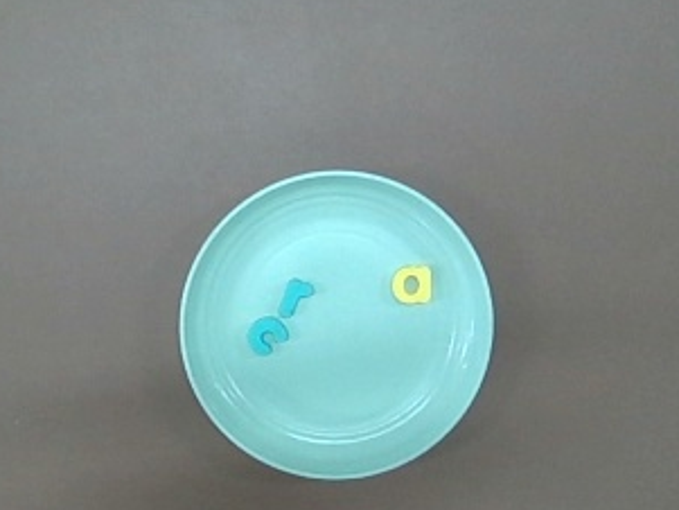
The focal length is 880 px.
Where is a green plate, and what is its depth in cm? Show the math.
Position in the image: (332, 359)
Endpoints: (181, 324), (492, 324)
Size in pixels = 492 − 181 = 311 px
Actual size ≈ 19.6 cm
Distance = focal length × actual size / size in pixels = 880 × 19.6 / 311 = 55.5 cm
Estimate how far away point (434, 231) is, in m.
0.548
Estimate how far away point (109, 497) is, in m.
0.591
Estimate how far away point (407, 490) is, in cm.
59.2
